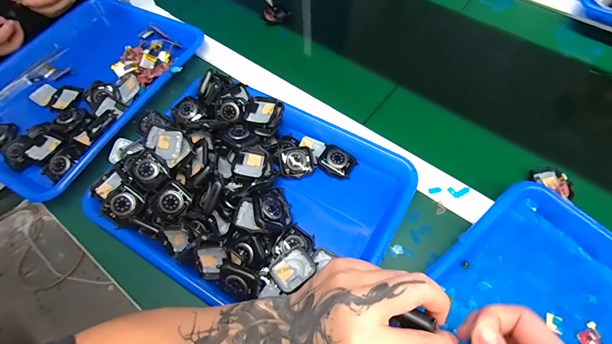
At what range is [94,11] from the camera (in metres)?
0.55

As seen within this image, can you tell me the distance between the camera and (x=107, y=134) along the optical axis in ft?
1.38

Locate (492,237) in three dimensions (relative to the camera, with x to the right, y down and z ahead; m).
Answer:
(0.205, 0.072, 0.359)

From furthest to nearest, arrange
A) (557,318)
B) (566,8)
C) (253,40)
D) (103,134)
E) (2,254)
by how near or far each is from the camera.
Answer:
(2,254), (253,40), (566,8), (103,134), (557,318)

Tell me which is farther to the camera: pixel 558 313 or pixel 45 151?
pixel 45 151

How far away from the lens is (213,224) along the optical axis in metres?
0.35

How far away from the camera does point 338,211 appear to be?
15.53 inches

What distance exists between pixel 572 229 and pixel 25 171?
0.67m

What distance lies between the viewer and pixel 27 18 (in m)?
0.63

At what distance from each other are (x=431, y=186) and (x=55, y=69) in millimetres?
592

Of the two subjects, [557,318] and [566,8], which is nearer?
[557,318]

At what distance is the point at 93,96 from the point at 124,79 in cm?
5.1

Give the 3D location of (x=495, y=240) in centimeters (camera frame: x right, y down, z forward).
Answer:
(20.7, 7.5, 35.8)

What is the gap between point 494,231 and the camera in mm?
361

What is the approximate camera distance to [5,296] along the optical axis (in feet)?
3.38

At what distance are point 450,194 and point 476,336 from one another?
21.0 cm

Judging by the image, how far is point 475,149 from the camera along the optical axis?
140.7cm

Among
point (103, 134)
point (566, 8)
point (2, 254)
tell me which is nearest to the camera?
point (103, 134)

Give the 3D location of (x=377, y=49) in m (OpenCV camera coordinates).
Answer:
(0.258, -0.445, 1.182)

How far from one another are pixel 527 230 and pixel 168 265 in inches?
15.62

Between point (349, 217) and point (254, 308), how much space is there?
0.17m

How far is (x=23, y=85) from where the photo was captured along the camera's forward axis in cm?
50.3
